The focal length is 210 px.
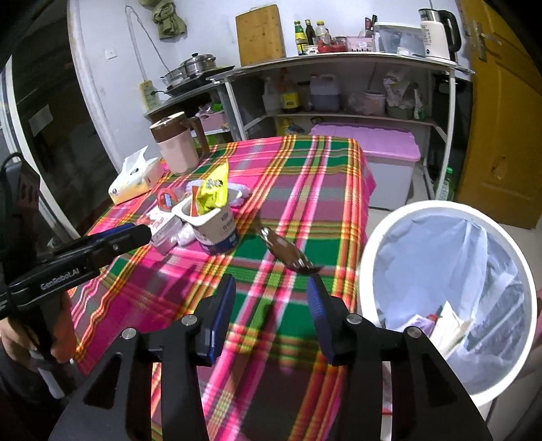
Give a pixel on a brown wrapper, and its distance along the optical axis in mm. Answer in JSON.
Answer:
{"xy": [288, 253], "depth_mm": 197}

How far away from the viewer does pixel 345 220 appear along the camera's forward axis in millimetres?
230

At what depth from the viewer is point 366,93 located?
825mm

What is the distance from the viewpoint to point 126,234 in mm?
146

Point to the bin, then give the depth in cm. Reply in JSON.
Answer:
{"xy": [379, 237], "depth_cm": 19.2}

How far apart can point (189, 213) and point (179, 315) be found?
4.36 inches

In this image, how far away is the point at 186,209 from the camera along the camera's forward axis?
0.723 ft

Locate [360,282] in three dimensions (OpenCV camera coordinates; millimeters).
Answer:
(78, 46, 164)

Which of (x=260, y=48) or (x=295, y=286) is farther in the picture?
(x=260, y=48)

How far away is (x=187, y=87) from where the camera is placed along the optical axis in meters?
0.931

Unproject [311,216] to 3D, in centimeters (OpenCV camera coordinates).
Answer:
(5.1, -1.4, 24.9)

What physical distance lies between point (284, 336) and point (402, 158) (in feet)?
2.667

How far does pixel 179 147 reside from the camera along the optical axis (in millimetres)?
405

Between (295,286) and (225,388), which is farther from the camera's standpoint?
(295,286)

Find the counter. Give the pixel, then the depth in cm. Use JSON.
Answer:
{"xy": [305, 190], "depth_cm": 29.0}

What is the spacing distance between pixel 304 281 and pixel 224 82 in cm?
102.3

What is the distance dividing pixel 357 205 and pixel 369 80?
3.697 ft

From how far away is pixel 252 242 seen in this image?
240 mm

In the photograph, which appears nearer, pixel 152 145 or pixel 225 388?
pixel 225 388

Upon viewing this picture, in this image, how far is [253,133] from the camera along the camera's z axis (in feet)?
3.702
